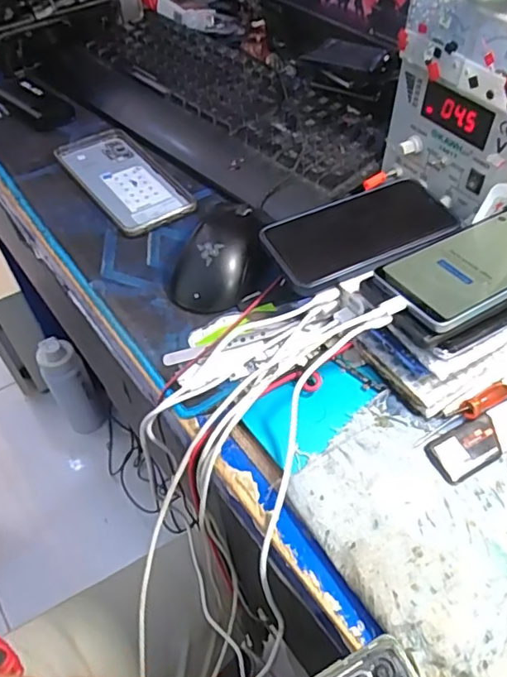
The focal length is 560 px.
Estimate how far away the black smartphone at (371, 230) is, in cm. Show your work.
Opposite edges: (279, 268), (442, 203)
Physical span across the line of sight ~ 14.6 cm
Span in pixels = sqrt((442 - 279)**2 + (268 - 203)**2) = 175 px
Depth = focal length * physical span / span in pixels = 560 * 14.6 / 175 = 46.7 cm
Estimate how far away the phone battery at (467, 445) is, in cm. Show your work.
Opposite edges: (433, 465), (495, 428)
Physical span across the line of sight ~ 5.0 cm
Span in pixels = sqrt((495 - 433)**2 + (465 - 428)**2) = 72 px
Depth = focal length * physical span / span in pixels = 560 * 5.0 / 72 = 38.9 cm
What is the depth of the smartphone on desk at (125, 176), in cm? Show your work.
Opposite edges: (54, 151), (196, 206)
Physical span across the line of sight ~ 15.5 cm
Span in pixels = sqrt((196 - 54)**2 + (206 - 151)**2) = 152 px
Depth = focal length * physical span / span in pixels = 560 * 15.5 / 152 = 57.1 cm
